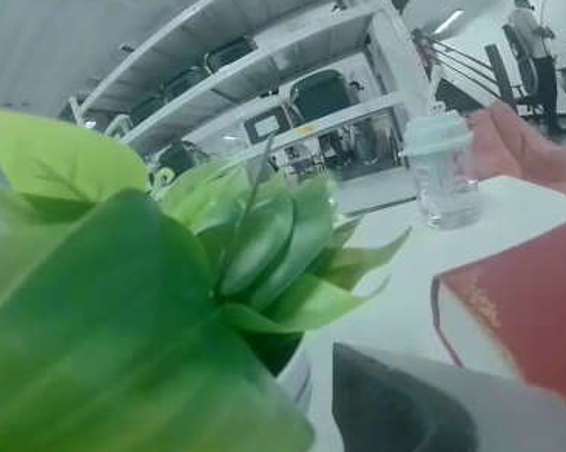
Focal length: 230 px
the spot at (x=323, y=74) camera distance (inches) ... 43.3
the spot at (x=244, y=116) camera distance (inches) ... 47.0
the spot at (x=208, y=64) camera distance (inches) ... 43.2
the spot at (x=275, y=56) camera distance (inches) ... 40.7
the spot at (x=40, y=53) camera distance (inches) ... 44.1
